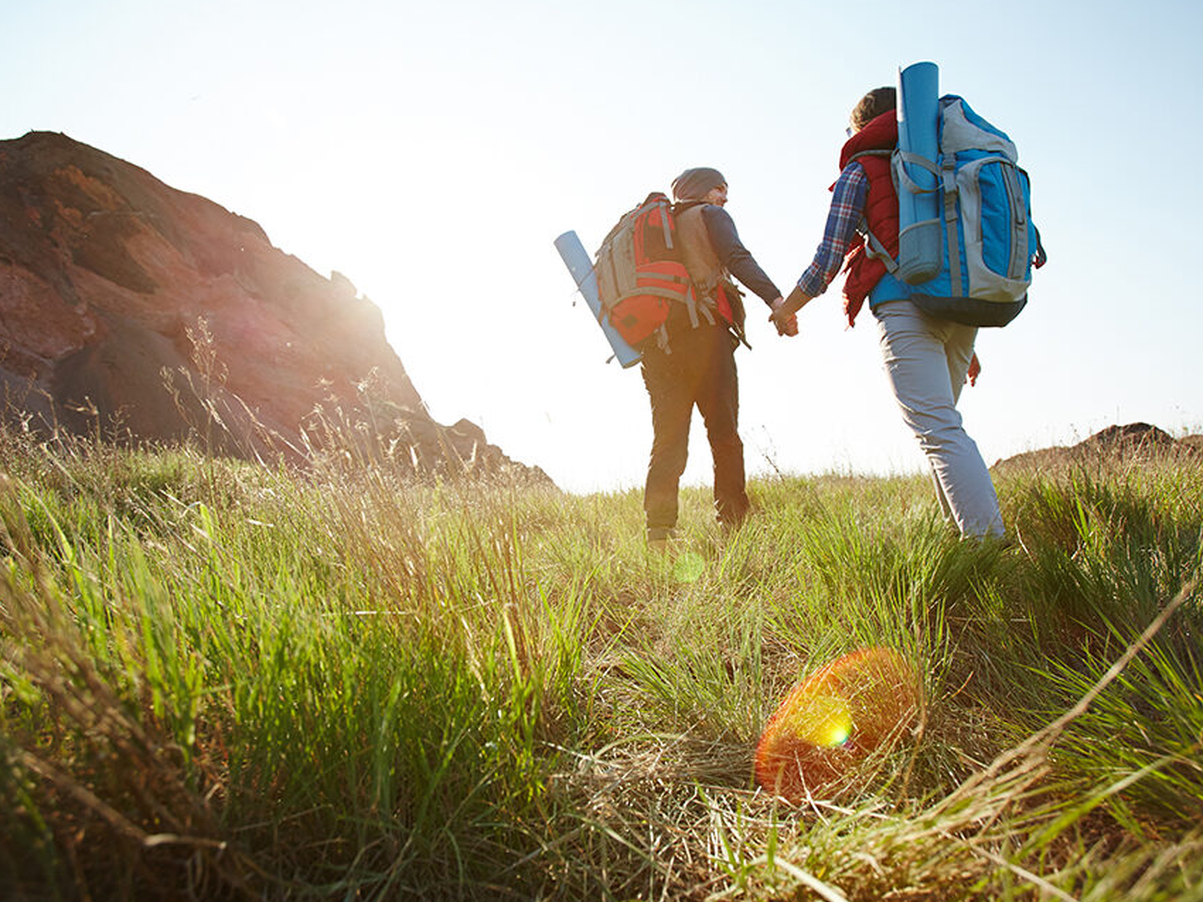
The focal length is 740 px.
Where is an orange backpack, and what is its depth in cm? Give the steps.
Location: (643, 272)
Edge pixels: (641, 347), (648, 193)
Size in pixels = sqrt((648 - 641)**2 + (347 - 193)**2) = 154 px
Physical size ~ 66.6 cm
Depth = focal length * physical size / size in pixels = 740 * 66.6 / 154 = 320.0 cm
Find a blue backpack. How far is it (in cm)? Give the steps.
Location: (965, 221)
Edge pixels: (950, 95), (977, 324)
Size in pixels = sqrt((977 - 950)**2 + (324 - 95)**2) = 231 px
Physical size ~ 69.7 cm
Depth = focal length * physical size / size in pixels = 740 * 69.7 / 231 = 223.3 cm
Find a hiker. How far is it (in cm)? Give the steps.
Location: (899, 320)
Edge pixels: (851, 115), (975, 534)
Size in pixels = sqrt((975 - 851)**2 + (534 - 115)**2) = 437 px
Physical size ~ 141.1 cm
Depth = focal length * physical size / size in pixels = 740 * 141.1 / 437 = 238.9 cm
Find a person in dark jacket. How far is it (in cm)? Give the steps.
Location: (701, 357)
Edge pixels: (664, 543), (716, 170)
Size in pixels = sqrt((716 - 664)**2 + (543 - 170)**2) = 377 px
Physical size ~ 164.7 cm
Depth = focal length * physical size / size in pixels = 740 * 164.7 / 377 = 323.3 cm
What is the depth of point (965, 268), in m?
2.214
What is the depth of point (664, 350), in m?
3.227
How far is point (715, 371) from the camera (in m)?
3.231
